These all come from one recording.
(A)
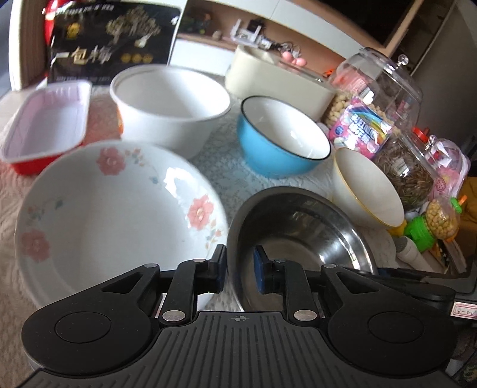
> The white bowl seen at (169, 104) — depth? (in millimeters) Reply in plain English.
Close to 298 mm.
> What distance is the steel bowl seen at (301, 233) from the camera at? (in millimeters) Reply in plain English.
The steel bowl seen at (301, 233) sits about 248 mm away.
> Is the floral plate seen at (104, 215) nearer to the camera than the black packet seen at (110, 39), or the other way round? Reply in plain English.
Pretty sure it's the floral plate.
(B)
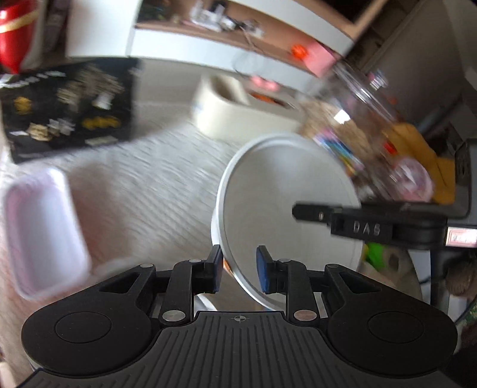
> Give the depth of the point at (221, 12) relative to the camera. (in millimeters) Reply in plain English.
1315 mm or so.
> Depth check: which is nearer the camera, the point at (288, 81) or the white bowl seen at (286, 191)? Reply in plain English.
The white bowl seen at (286, 191) is the nearer one.
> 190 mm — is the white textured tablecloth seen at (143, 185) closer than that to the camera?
no
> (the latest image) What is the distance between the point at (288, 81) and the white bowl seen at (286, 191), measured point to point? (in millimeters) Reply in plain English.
My estimate is 1967 mm.
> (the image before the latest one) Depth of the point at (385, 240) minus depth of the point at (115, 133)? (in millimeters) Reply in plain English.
Looks like 66 mm.
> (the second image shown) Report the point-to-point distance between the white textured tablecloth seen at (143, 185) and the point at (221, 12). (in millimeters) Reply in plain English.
Close to 1746 mm.
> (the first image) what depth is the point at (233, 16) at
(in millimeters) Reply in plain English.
It's roughly 1347 mm from the lens.
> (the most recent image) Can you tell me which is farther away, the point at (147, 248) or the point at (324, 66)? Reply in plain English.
The point at (324, 66), by depth.
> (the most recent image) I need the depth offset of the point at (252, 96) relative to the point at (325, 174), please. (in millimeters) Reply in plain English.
by 239 mm
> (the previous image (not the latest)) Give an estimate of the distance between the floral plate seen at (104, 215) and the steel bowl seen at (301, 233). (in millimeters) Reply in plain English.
approx 211 mm
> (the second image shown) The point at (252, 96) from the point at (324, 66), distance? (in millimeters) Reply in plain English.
I get 1793 mm.
